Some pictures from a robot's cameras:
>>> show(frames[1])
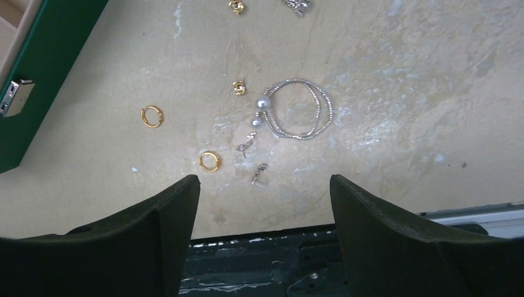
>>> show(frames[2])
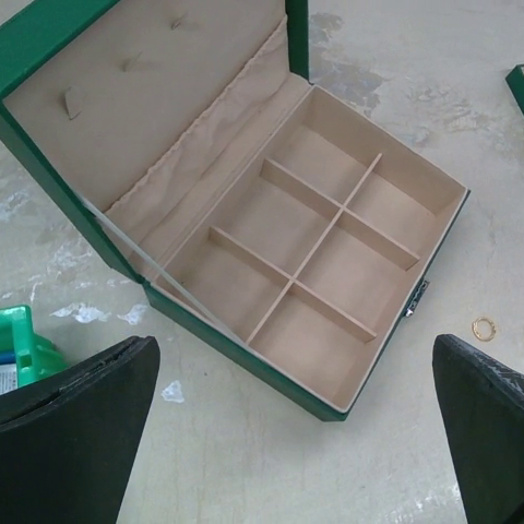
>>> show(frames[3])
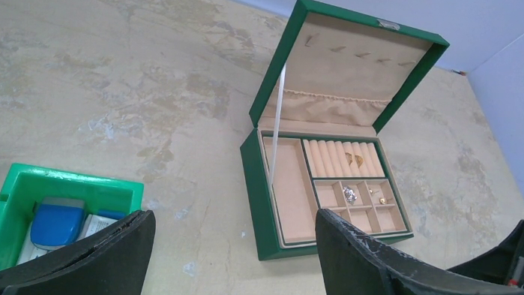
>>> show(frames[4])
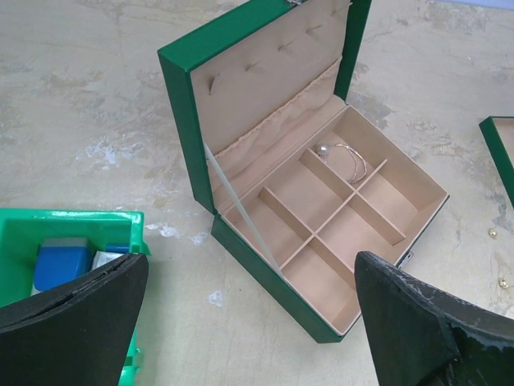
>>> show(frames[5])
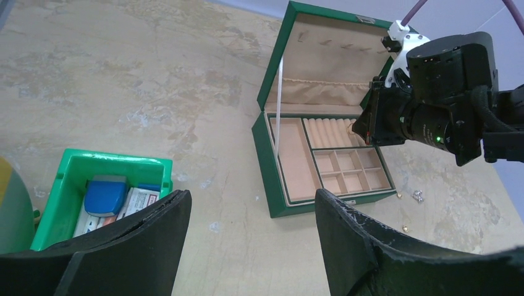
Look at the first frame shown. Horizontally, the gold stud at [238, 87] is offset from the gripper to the left.
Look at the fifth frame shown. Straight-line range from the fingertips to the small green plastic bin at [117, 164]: 24.6 centimetres.
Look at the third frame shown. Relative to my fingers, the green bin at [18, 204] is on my left.
